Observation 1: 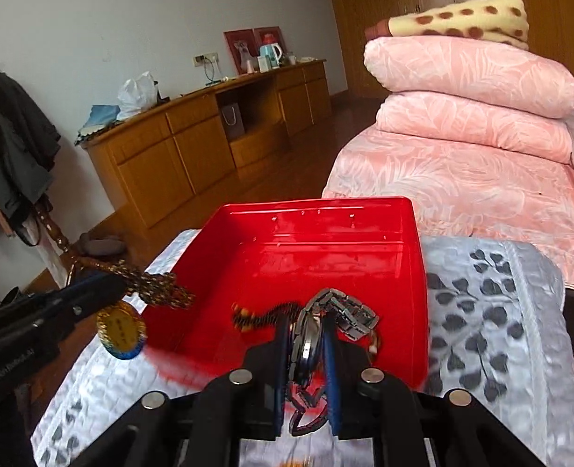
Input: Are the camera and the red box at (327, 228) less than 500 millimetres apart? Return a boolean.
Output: true
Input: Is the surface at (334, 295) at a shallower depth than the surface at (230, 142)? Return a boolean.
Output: true
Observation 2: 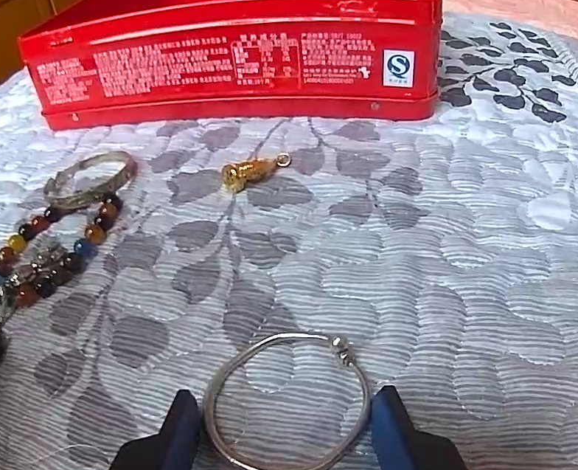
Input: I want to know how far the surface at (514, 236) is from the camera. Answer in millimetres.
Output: approximately 162 millimetres
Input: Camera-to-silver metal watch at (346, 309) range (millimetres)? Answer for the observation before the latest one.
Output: approximately 120 millimetres
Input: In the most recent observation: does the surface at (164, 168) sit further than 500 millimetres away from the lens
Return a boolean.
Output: false
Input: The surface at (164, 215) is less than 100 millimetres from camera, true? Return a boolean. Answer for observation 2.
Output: false
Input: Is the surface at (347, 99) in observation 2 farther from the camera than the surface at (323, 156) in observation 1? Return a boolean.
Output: false
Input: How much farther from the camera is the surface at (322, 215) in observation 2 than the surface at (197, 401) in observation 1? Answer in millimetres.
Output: 120 millimetres
